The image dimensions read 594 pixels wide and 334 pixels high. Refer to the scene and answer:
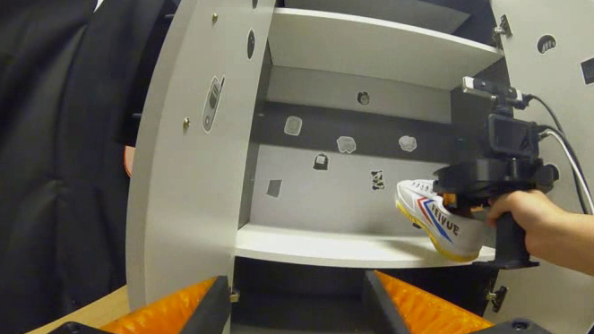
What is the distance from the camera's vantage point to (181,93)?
157mm

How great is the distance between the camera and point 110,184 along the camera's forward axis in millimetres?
836

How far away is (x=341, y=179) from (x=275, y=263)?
27.9cm

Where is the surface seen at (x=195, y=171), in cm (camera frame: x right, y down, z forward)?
(-7.4, 0.4, 20.2)

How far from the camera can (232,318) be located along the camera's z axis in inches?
19.33

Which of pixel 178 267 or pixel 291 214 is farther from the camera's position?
pixel 291 214

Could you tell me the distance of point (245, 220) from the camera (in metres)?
0.60

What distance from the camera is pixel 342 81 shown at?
0.67m

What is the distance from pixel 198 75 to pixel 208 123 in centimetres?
5.0

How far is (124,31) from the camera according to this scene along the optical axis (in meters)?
0.81

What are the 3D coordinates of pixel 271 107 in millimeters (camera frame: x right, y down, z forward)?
(-60, -159, 666)

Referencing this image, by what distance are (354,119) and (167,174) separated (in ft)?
1.87

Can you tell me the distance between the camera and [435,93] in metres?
0.67

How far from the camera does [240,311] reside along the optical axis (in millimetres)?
528

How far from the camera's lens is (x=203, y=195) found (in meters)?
0.23

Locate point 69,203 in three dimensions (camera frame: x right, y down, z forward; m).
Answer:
(-0.743, 0.153, 0.717)

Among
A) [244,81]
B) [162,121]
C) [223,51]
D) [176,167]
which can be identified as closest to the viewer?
[162,121]

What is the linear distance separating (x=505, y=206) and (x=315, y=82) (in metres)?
0.54

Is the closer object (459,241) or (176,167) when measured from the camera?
(176,167)

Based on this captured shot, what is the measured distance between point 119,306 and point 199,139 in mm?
795

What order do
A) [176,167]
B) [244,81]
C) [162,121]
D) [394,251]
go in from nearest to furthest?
[162,121] < [176,167] < [244,81] < [394,251]

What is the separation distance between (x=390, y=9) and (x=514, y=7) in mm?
317

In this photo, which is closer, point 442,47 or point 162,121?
point 162,121
